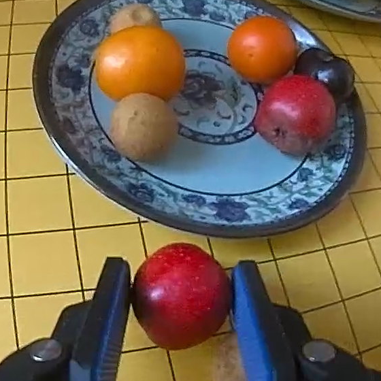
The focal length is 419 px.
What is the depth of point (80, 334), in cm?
8.4
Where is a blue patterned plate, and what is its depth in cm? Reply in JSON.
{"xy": [228, 206], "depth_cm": 15.3}
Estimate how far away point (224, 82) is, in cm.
19.3
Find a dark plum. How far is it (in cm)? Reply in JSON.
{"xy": [325, 72], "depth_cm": 17.4}
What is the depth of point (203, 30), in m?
0.210
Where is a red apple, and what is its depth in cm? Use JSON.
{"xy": [182, 295], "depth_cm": 10.8}
